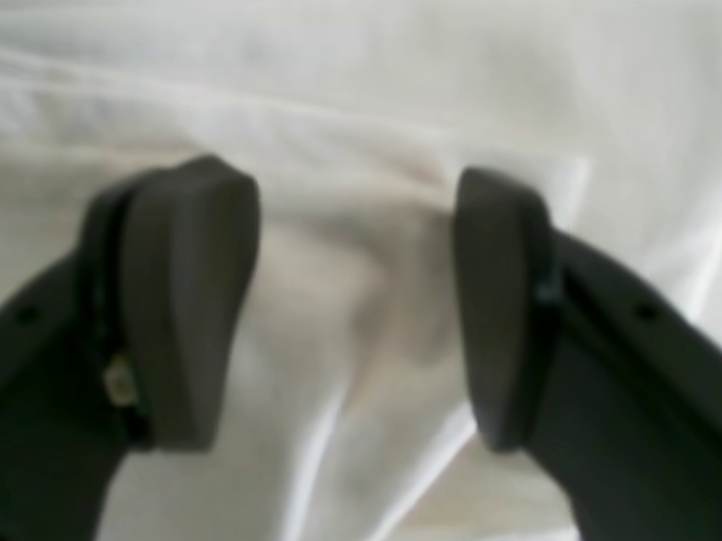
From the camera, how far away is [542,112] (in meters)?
0.14

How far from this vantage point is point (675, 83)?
14.4cm

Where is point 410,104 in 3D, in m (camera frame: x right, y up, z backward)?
(0.010, 0.035, -0.142)

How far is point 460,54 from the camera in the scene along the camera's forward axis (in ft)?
0.47

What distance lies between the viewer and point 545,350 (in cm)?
8.5

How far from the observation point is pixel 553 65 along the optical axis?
0.467 ft

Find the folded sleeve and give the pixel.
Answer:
(300,338)

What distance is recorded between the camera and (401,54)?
0.14m

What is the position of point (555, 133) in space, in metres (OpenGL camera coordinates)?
(0.041, 0.029, -0.142)

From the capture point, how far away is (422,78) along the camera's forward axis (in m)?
0.14

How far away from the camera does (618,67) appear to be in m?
0.14
